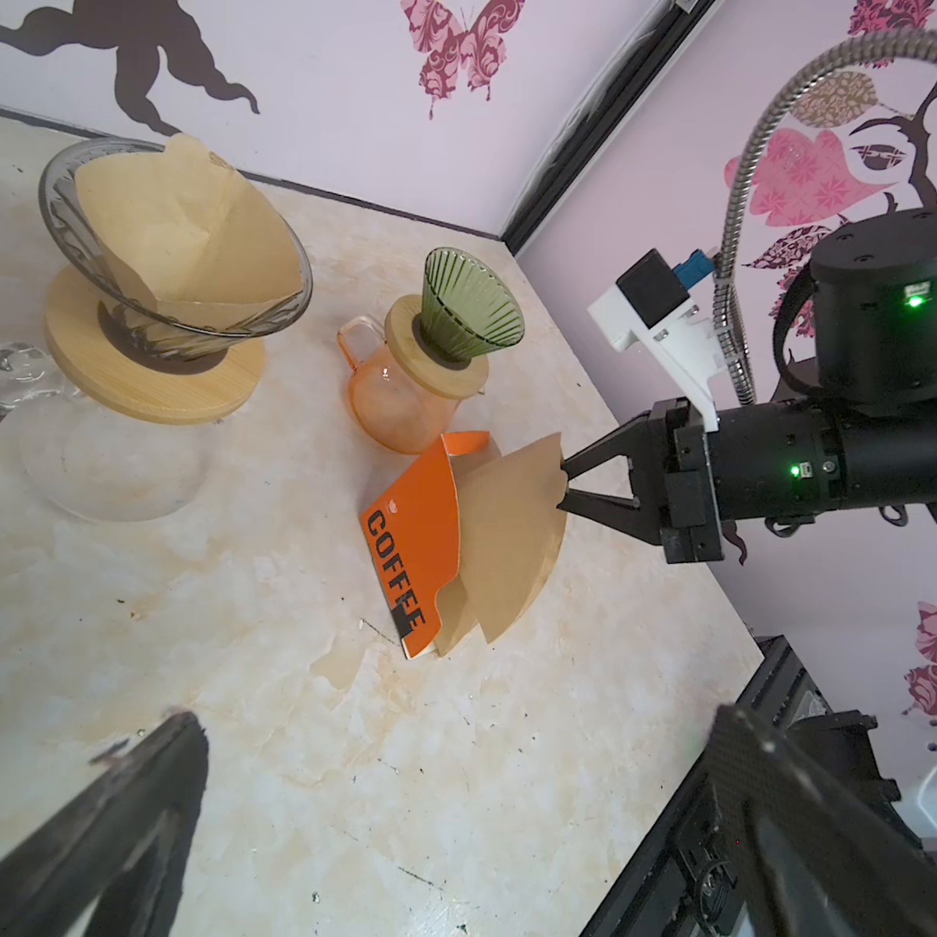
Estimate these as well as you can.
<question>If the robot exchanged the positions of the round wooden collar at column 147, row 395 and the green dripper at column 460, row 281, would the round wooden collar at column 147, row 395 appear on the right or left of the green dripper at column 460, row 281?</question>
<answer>right</answer>
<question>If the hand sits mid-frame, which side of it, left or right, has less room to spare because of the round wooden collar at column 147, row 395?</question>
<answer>left</answer>
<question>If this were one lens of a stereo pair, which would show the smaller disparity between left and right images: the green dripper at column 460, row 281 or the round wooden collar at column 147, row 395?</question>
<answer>the green dripper</answer>
